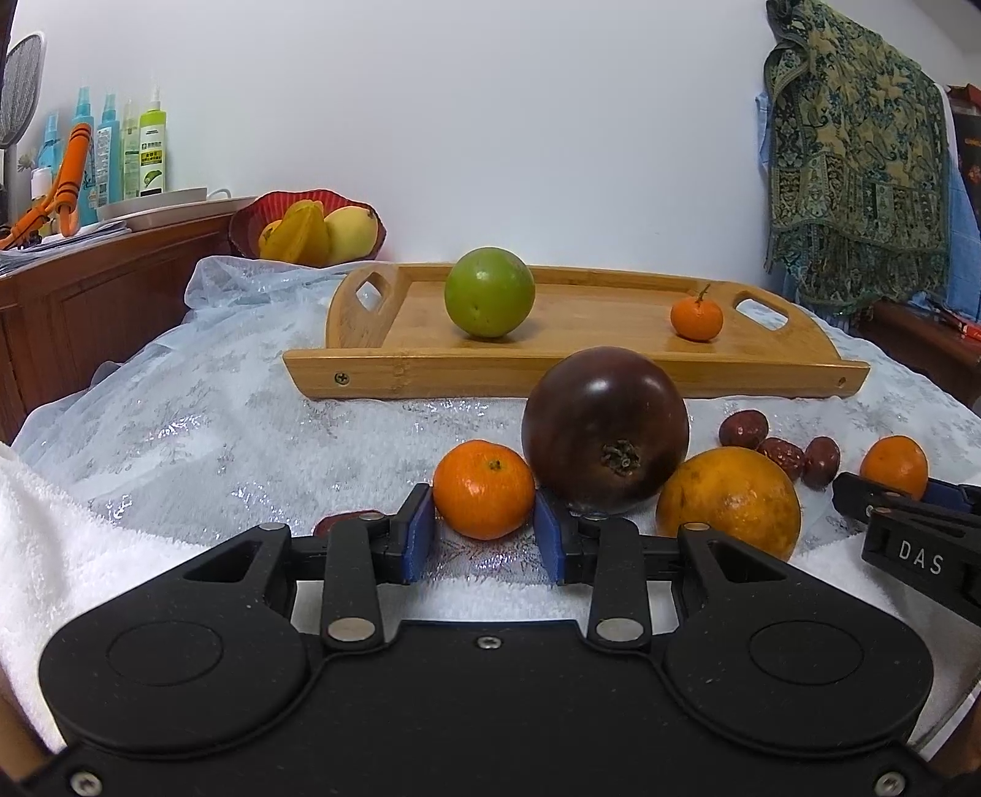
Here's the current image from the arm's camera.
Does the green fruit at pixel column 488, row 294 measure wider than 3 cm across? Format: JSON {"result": true}
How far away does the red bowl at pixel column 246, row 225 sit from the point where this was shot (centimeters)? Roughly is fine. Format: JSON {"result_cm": 55}
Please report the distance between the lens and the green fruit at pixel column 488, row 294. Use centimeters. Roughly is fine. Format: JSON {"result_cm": 28}
